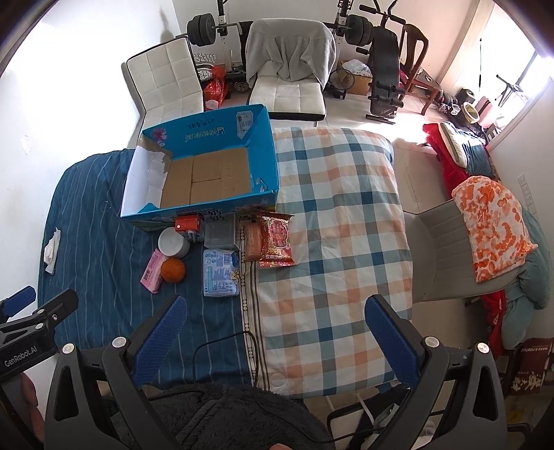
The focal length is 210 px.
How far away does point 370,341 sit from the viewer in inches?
11.31

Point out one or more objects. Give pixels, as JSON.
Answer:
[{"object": "red snack bag", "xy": [277, 241]}, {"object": "checked cloth", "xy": [339, 222]}]
